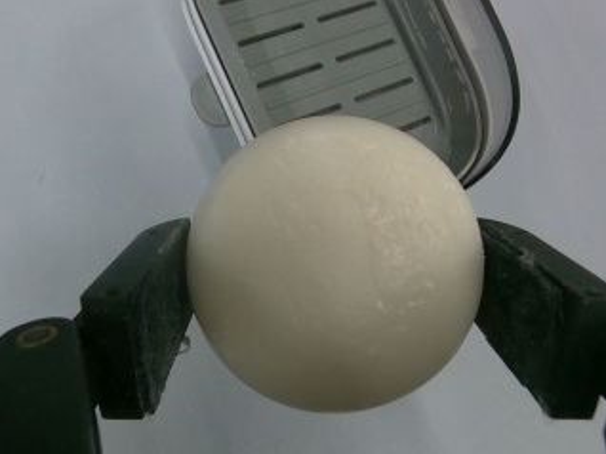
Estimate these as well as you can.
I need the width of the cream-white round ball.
Just about 2.4 inches.
